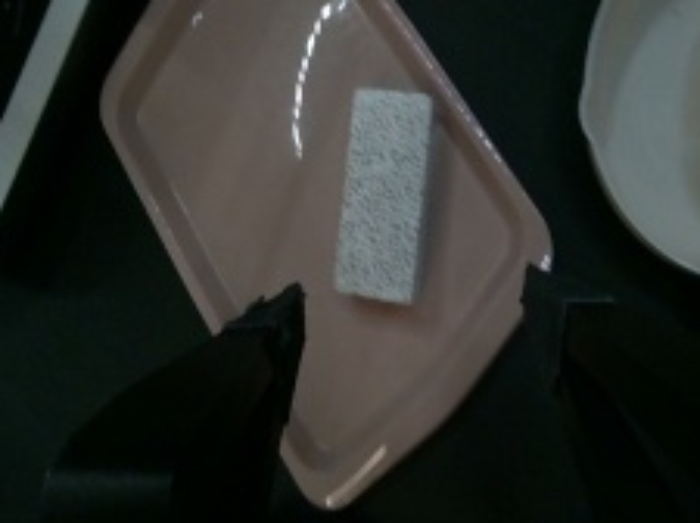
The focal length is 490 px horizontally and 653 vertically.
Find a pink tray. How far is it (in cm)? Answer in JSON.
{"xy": [228, 107], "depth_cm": 26.3}
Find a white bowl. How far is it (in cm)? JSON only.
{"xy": [658, 29], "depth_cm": 21.6}
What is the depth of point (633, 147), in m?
0.212
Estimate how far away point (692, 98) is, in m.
0.211
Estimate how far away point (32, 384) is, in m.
0.279
